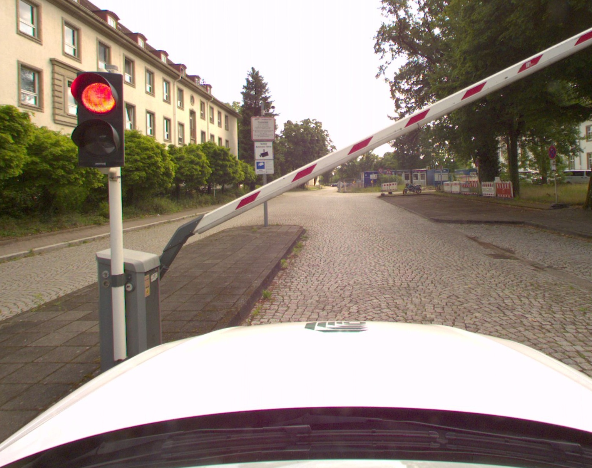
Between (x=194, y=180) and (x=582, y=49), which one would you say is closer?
(x=582, y=49)

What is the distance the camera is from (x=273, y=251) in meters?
7.92

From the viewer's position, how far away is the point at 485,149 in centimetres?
2892

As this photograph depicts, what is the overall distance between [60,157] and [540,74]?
51.1ft

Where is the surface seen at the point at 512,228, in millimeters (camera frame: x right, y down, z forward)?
(7129, -168, 11731)

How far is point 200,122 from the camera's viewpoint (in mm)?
41547

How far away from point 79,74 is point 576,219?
14.2 metres

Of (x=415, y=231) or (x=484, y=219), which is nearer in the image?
(x=415, y=231)

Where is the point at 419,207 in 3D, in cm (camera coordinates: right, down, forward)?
(754, -161, 2202)

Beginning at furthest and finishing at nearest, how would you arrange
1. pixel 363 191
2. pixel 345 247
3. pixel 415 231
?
pixel 363 191 > pixel 415 231 > pixel 345 247

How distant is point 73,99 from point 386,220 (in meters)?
20.1

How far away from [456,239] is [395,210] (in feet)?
36.2

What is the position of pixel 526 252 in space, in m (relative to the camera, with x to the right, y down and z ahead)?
(5.31, 0.42, 8.25)

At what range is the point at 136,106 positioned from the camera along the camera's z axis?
2894cm

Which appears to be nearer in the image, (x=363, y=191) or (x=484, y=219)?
(x=484, y=219)

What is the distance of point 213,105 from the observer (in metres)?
45.5

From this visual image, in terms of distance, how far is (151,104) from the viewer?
102 ft

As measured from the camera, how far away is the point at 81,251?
36.0 ft

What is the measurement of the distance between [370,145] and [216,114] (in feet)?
154

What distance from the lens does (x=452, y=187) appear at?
34.9 m

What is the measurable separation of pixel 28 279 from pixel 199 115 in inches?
1462

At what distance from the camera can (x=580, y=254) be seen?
753 centimetres

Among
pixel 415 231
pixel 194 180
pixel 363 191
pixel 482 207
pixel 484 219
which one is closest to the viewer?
pixel 415 231
